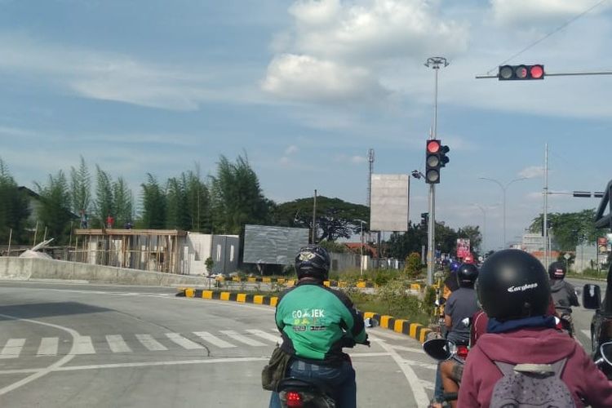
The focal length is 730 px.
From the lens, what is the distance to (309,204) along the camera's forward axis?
73.8m

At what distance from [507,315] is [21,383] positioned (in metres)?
8.18

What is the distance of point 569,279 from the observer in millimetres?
59281

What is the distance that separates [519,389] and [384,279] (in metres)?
29.2

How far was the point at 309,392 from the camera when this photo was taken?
14.4 ft

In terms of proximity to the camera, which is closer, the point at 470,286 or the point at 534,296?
the point at 534,296

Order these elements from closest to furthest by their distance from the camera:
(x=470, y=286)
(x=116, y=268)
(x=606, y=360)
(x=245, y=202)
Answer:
(x=606, y=360) < (x=470, y=286) < (x=116, y=268) < (x=245, y=202)

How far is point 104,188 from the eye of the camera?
50.9 m

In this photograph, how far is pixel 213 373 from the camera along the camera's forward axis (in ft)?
34.0

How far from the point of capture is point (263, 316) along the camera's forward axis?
1939 centimetres

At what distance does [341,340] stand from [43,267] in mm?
34732

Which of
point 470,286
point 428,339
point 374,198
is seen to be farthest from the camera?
point 374,198

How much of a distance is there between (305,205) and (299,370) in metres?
69.1

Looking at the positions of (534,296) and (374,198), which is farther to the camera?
(374,198)

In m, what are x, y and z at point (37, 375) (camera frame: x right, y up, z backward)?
(-3.63, -2.32, -9.85)

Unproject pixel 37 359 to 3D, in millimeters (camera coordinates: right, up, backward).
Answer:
(-4207, -2432, -11391)

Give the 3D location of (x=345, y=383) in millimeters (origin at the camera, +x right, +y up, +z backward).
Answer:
(251, -1137, -4621)

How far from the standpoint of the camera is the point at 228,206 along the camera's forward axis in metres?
49.8

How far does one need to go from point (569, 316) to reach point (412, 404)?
3.56 meters

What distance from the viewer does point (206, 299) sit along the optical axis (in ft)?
82.9

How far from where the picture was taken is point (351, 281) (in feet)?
94.0

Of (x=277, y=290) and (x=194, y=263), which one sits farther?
(x=194, y=263)

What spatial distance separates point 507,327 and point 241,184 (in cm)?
4774
